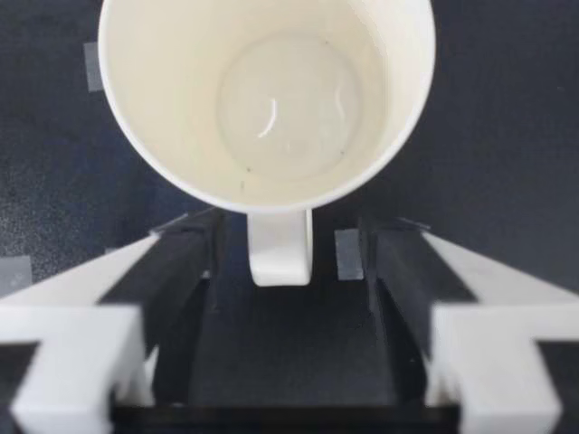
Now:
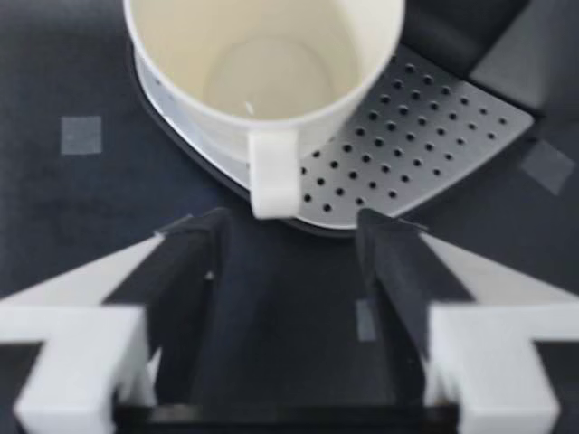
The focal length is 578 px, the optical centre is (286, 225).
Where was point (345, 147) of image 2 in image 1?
out of view
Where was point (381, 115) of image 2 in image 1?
out of view
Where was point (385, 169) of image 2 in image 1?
out of view
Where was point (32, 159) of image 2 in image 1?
out of view
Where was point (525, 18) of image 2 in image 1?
out of view
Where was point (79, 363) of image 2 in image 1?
on the gripper
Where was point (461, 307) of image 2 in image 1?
on the gripper
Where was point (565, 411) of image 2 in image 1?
on the gripper
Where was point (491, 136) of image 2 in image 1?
out of view
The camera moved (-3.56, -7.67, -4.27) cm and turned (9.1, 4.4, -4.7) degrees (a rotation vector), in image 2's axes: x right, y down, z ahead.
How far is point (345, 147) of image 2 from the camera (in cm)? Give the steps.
Same point in image 1: out of view, so can't triangulate
Estimated depth: about 25.0 cm
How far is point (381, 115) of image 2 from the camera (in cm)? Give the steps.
Same point in image 1: out of view, so can't triangulate
Estimated depth: about 24.9 cm
